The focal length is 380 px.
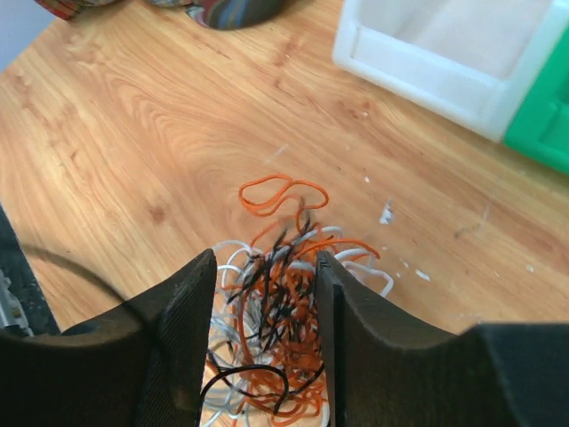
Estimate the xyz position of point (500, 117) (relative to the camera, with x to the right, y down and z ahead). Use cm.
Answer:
(11.2, -5.0, 19.7)

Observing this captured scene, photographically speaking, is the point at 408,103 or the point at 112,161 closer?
the point at 408,103

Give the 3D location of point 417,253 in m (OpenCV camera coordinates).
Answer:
(0.078, 0.023, 0.224)

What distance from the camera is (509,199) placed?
0.713 ft

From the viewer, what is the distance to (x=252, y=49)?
0.331 metres

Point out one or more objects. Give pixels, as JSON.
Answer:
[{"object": "cables", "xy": [274, 325]}]

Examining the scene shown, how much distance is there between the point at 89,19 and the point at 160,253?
32.7 cm

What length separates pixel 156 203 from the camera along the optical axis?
30.4cm

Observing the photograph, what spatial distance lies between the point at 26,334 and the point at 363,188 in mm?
300

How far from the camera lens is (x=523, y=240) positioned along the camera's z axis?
208 mm

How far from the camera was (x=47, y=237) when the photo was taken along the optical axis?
333 millimetres

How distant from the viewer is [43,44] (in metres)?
0.455

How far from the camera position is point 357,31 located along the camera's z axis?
9.43 inches

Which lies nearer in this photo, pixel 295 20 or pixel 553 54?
pixel 553 54

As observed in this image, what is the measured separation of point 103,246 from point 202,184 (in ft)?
0.317

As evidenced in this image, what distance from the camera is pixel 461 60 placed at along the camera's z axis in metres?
0.255

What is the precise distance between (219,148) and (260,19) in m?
0.127

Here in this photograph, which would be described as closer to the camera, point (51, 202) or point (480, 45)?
point (480, 45)
